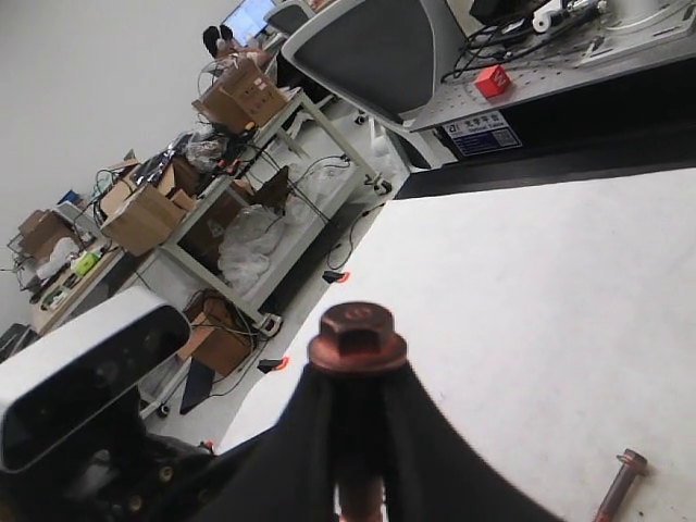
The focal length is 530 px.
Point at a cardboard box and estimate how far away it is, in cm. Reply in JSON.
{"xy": [243, 97], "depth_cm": 217.3}
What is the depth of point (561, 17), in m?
0.689
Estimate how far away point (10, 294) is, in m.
3.162
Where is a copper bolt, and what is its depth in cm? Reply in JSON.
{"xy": [356, 342], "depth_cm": 9.9}
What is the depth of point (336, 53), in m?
1.222
